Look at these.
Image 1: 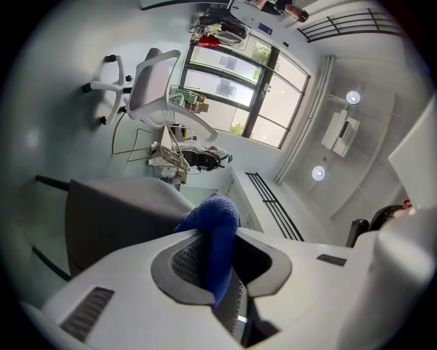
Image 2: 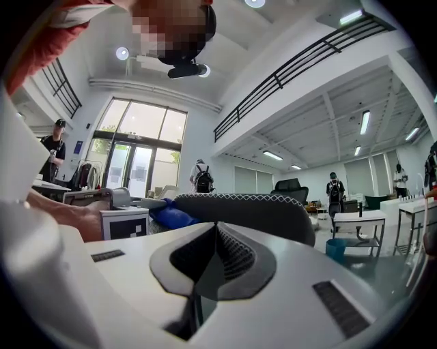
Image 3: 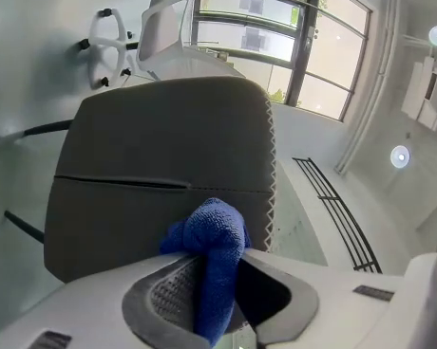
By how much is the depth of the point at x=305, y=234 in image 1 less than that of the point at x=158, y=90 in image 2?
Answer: 0.79 m
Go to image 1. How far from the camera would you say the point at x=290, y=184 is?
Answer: approximately 4.04 m
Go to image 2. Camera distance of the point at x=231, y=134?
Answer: approximately 2.93 m
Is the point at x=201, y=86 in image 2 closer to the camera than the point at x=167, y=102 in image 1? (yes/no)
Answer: no
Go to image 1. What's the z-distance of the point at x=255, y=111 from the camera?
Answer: approximately 3.08 m
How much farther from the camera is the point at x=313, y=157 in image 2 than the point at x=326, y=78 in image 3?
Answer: 1.19 m
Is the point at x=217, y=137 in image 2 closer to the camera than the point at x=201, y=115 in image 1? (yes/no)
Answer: no
